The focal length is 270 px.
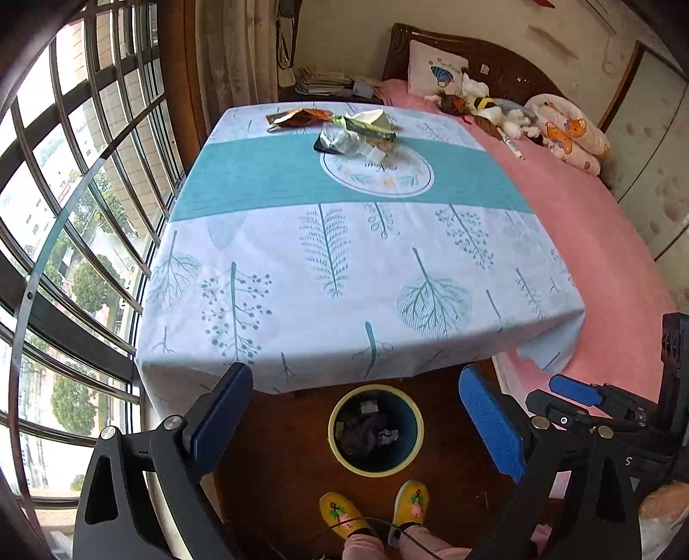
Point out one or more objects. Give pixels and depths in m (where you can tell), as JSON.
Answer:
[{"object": "table", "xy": [302, 259], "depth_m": 0.310}, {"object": "wooden floor", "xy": [280, 431], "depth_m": 0.768}, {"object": "pink bed", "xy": [603, 241]}, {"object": "trash", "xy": [345, 129], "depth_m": 0.394}, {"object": "bin", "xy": [376, 430], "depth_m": 0.687}]

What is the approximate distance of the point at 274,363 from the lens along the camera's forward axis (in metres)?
0.260

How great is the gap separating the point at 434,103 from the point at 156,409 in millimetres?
1567

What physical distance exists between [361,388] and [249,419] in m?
0.431

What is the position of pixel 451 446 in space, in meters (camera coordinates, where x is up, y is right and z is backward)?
(-0.544, 0.335, -0.796)

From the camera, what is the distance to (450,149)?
0.521 m

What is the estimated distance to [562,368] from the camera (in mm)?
431

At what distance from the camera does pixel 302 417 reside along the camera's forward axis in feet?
2.636

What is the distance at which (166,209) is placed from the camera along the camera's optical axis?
689mm

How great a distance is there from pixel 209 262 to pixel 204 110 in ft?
2.888

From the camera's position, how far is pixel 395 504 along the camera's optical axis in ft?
2.160

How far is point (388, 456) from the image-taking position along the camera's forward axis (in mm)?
635

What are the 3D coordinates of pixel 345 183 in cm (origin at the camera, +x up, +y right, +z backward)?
(17.4, -1.8, -39.4)

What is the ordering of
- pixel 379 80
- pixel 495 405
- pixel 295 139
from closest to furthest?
1. pixel 495 405
2. pixel 295 139
3. pixel 379 80

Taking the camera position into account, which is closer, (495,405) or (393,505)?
(495,405)

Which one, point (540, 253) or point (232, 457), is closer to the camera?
point (540, 253)

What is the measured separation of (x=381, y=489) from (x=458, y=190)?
0.881 m

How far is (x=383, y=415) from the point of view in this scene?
27.92 inches
